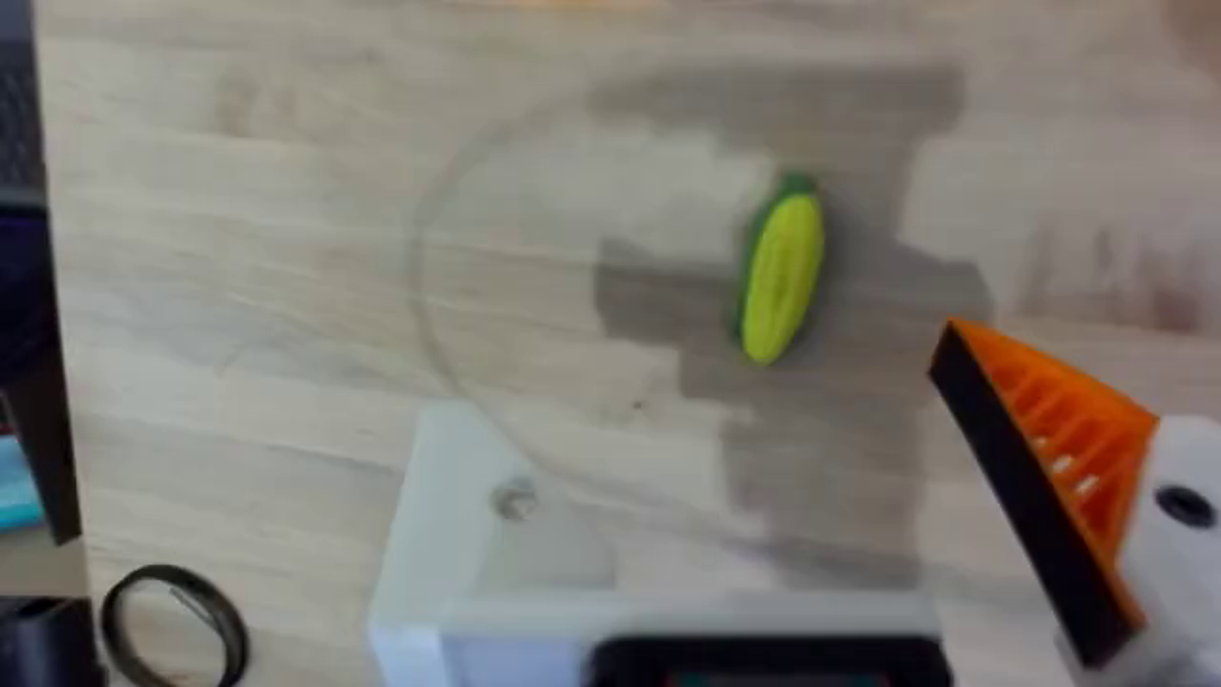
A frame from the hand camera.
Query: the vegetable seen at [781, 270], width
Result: about 0.04 metres
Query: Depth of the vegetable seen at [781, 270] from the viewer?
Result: about 0.32 metres
